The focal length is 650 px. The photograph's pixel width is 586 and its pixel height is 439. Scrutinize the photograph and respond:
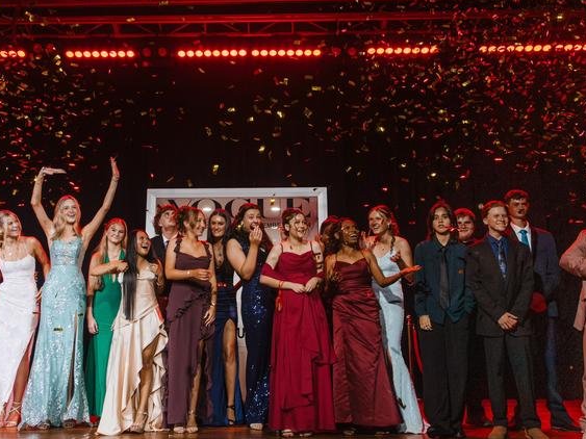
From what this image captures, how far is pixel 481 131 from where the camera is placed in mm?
7960

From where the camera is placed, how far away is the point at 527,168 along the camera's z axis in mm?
7905

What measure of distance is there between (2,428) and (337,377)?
2.92 m

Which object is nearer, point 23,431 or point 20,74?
point 23,431

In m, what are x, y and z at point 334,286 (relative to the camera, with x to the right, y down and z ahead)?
(0.34, 0.54, 5.20)

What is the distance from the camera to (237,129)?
821 cm

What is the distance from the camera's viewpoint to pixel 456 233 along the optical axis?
589 centimetres

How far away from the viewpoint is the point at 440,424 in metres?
4.77

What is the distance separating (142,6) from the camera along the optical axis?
7.61 metres

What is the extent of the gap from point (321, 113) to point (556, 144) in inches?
115

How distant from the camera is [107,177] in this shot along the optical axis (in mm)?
8049

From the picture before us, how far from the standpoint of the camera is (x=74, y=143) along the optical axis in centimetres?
813

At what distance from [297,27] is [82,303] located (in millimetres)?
4199

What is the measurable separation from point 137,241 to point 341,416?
86.5 inches

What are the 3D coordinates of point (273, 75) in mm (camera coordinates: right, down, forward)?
(-251, -1828, 8212)

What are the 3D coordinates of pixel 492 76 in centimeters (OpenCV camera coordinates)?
(242, -174, 784)

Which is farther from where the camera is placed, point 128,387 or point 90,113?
point 90,113

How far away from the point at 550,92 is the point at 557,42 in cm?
60

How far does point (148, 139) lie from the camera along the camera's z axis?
26.7 ft

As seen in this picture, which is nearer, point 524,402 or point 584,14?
point 524,402

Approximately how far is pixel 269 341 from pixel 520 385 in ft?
6.79
